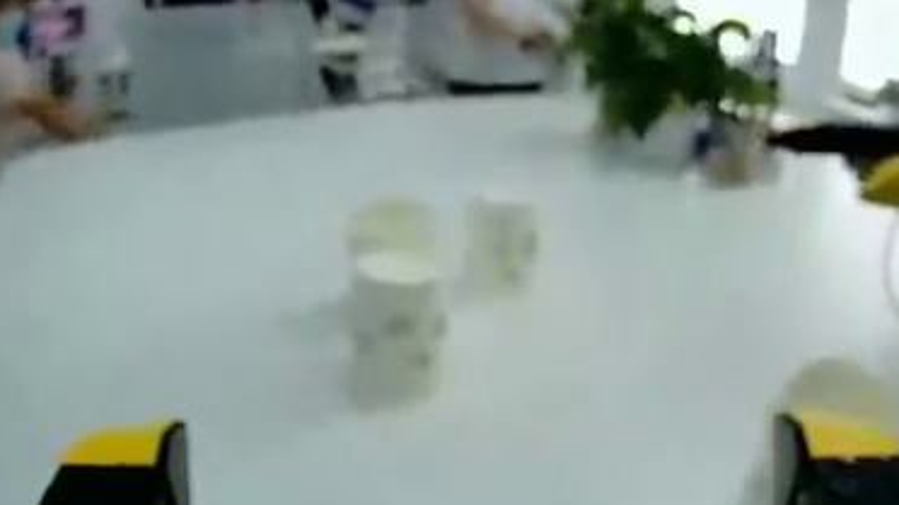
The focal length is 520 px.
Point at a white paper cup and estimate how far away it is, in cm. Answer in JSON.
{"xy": [397, 322], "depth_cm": 28.8}
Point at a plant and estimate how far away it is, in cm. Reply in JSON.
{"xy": [648, 59], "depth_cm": 74.6}
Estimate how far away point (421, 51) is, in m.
2.777
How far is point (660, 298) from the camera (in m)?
0.442
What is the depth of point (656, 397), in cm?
31.6
